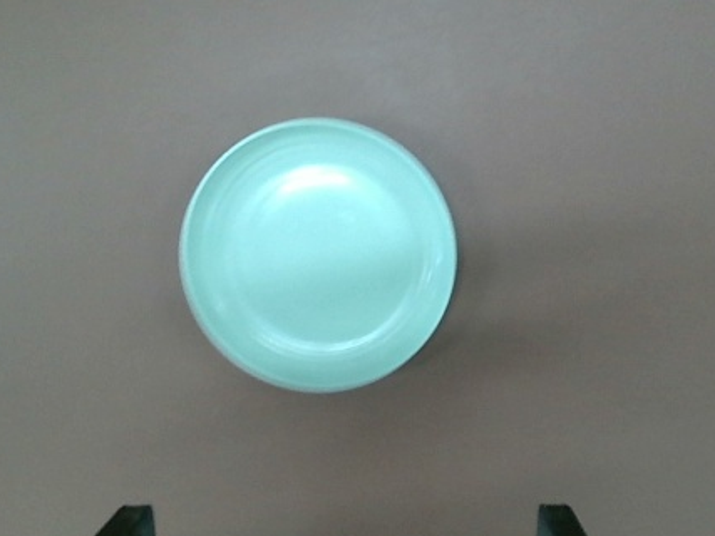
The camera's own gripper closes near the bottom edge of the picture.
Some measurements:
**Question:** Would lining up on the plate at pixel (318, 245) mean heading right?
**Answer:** No

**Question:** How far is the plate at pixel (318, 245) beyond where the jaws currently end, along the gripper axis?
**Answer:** 12.7 in

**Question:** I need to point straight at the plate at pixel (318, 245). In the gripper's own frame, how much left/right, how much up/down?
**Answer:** Left by 1.6 in, up by 2.2 in

